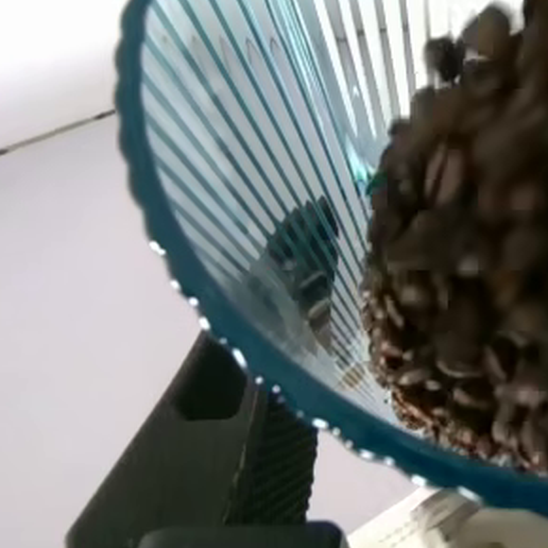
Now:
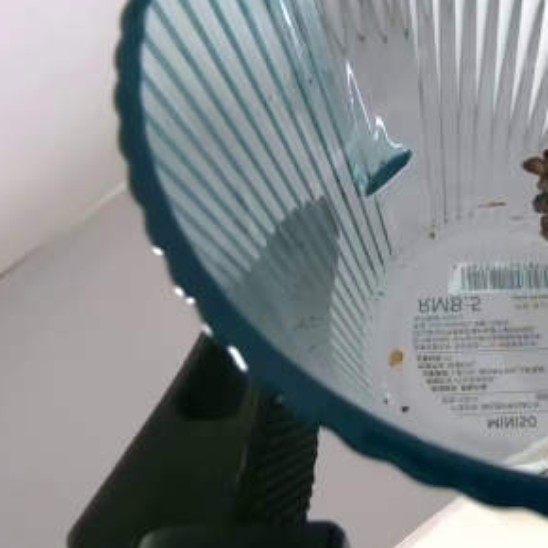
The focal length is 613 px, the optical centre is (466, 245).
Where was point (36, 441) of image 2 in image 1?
out of view
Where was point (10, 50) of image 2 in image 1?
out of view
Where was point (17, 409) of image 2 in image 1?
out of view
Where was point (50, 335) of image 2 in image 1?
out of view
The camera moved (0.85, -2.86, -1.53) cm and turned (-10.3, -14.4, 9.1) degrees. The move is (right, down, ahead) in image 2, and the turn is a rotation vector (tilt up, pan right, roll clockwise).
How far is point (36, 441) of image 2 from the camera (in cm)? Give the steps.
Same point in image 1: out of view, so can't triangulate
Estimated depth ≈ 47.6 cm
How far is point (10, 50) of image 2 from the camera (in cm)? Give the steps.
Same point in image 1: out of view, so can't triangulate
Estimated depth ≈ 43.1 cm
